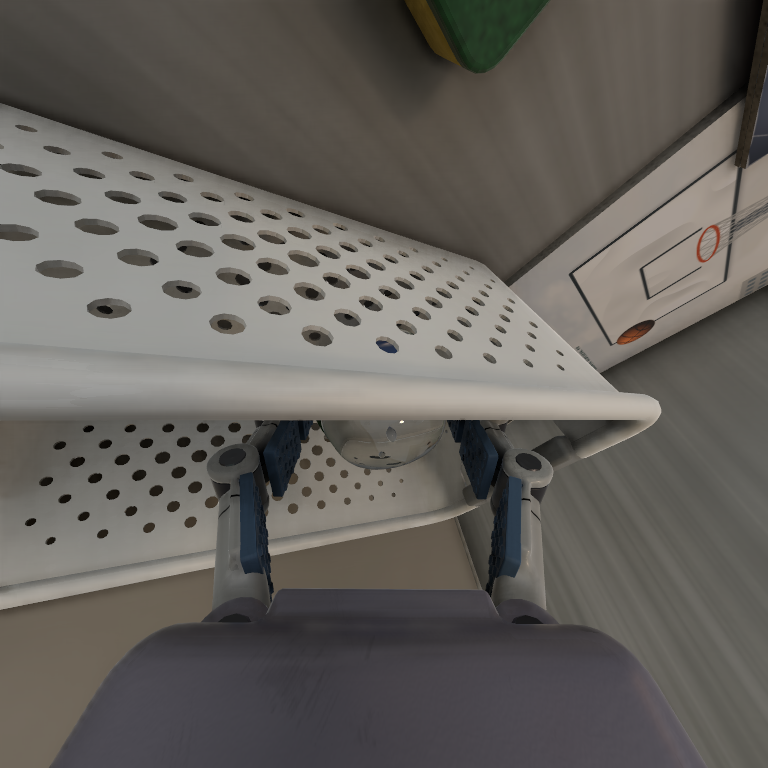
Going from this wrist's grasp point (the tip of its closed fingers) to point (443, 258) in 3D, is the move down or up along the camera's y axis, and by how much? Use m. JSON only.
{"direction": "up", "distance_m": 0.072}

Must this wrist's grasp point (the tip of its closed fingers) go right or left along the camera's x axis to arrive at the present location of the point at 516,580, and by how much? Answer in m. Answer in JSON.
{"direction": "right", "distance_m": 0.032}

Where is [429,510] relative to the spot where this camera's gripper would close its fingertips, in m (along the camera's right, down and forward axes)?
(0.034, 0.081, 0.067)

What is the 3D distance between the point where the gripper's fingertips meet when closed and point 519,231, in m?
0.121

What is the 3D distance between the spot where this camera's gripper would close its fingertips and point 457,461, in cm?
8.9

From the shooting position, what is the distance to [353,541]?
0.846 ft

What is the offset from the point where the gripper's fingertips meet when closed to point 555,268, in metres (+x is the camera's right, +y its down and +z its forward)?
(0.106, -0.082, 0.035)

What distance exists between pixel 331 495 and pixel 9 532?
0.463ft

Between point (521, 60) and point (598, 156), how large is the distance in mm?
61

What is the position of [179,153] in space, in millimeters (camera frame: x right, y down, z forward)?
(-71, -80, 99)

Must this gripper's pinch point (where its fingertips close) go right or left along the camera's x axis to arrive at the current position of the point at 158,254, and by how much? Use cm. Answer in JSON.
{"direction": "left", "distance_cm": 4.7}

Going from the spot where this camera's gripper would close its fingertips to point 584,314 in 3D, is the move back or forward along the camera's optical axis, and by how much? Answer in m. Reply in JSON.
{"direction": "forward", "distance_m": 0.080}

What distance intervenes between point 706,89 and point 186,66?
19.9 centimetres

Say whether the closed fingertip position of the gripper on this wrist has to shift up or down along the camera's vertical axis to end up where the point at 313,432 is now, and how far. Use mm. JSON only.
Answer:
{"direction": "down", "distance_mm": 23}

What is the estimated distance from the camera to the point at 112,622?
0.139 metres

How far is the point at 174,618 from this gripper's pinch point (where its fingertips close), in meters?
0.163

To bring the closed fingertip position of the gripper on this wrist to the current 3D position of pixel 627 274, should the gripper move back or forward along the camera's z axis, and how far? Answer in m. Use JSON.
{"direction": "forward", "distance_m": 0.054}

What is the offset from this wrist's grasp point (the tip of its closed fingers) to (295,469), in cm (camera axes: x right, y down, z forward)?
(-5.6, 4.4, 4.4)

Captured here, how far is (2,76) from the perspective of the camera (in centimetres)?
7.9

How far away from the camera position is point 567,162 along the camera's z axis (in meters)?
0.131
